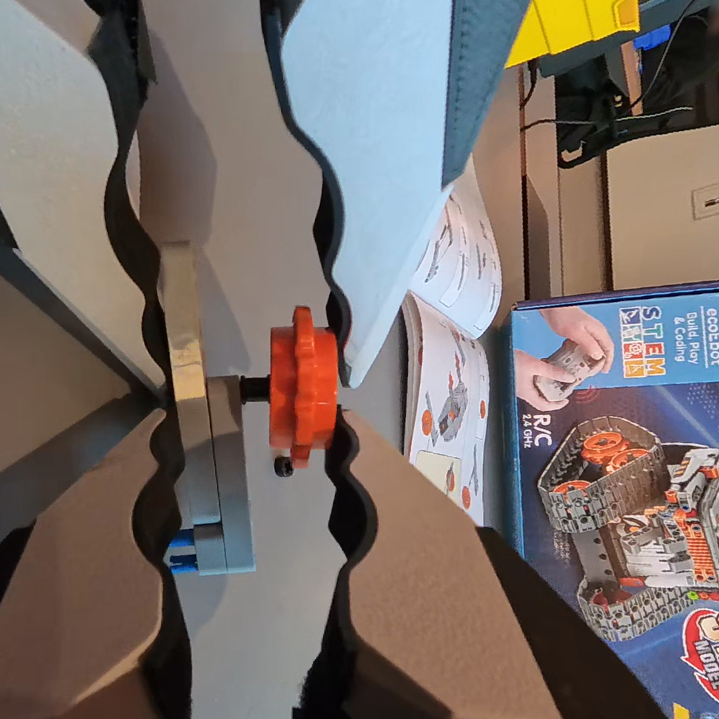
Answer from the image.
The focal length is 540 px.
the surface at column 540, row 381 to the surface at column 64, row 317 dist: 34.0 cm.
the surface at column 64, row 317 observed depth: 12.6 cm.
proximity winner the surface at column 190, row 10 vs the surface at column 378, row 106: The surface at column 378, row 106.
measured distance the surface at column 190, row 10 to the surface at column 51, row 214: 12.9 cm.
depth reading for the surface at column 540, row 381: 40.3 cm.
